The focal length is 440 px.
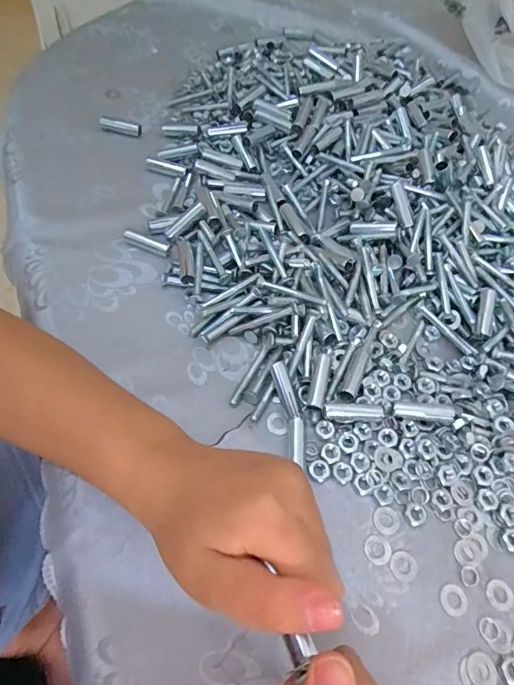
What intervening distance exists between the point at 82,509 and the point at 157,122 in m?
0.385

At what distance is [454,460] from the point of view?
29.5cm

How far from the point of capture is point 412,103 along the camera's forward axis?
480 mm

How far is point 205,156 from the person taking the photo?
0.412 m

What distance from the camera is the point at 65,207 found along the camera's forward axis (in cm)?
37.5

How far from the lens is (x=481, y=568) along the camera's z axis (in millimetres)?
268

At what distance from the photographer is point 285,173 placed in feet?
1.427

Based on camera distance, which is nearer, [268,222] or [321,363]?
[321,363]

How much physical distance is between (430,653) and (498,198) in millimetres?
364

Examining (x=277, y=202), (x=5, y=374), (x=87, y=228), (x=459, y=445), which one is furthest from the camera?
(x=277, y=202)

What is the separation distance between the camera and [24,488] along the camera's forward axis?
41.7 centimetres

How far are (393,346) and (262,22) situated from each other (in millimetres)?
511

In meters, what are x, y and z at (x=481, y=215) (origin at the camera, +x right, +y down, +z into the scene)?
(0.196, -0.111, 0.382)

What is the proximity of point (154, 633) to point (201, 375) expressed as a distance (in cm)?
15.3

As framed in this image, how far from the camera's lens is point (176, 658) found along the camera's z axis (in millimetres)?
228

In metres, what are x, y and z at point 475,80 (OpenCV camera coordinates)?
(0.284, -0.341, 0.568)

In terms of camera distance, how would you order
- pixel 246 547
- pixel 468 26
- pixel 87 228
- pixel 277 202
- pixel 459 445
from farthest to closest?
pixel 468 26 > pixel 277 202 > pixel 87 228 > pixel 459 445 > pixel 246 547

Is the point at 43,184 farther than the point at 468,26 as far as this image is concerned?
No

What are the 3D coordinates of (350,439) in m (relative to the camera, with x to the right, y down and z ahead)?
(0.063, 0.065, 0.295)

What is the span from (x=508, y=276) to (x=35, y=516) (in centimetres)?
47.4

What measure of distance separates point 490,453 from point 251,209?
0.267 metres

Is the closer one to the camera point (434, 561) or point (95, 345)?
point (434, 561)

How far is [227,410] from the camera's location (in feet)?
0.982
